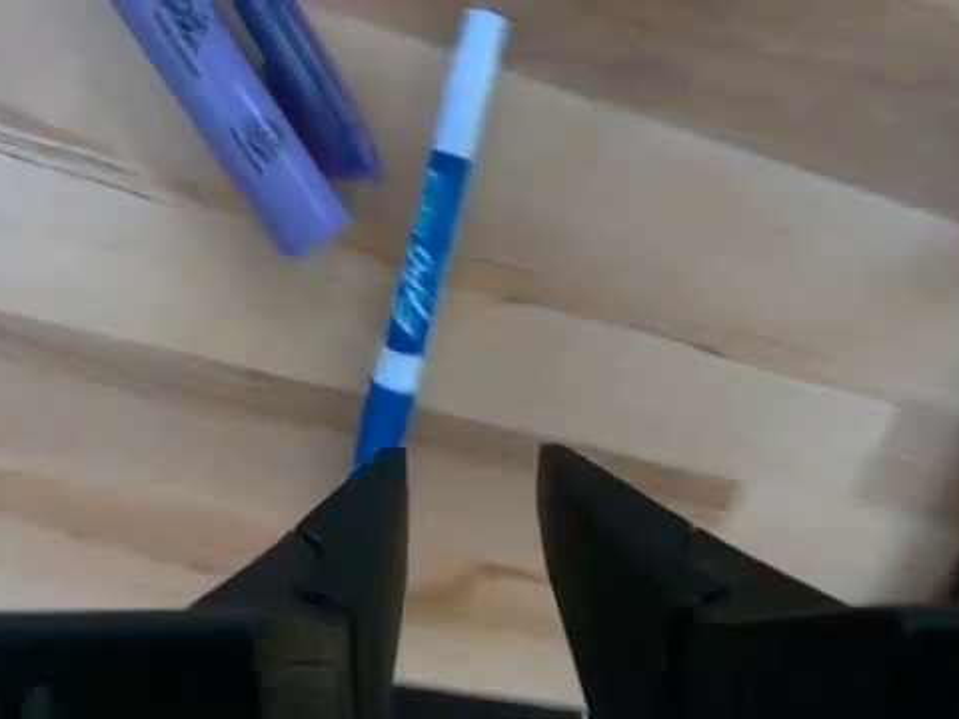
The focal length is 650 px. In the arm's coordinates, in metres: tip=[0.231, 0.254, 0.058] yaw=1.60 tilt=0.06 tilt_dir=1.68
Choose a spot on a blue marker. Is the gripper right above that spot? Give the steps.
Blue marker: pixel (416, 260)
Where the gripper would land: (444, 343)
Error right in the image ≈ -0.008 m
Error up in the image ≈ 0.024 m
Image right, in the arm's axes = (cos(yaw), sin(yaw)) = (cos(1.60), sin(1.60)) = (-0.029, 1.000)
Image up, in the arm's axes = (-sin(yaw), cos(yaw)) = (-1.000, -0.029)
Move = error right × image right + error up × image up = -0.008 × (-0.029, 1.000) + 0.024 × (-1.000, -0.029) = (-0.024, -0.009) m
Goal = tip + move = (0.231, 0.254) + (-0.024, -0.009) = (0.207, 0.245) m
Distance to move = √((-0.024)² + (-0.009)²) = 0.026 m
Lined up (within 0.02 m)? 0.026 ≥ 0.02, so no
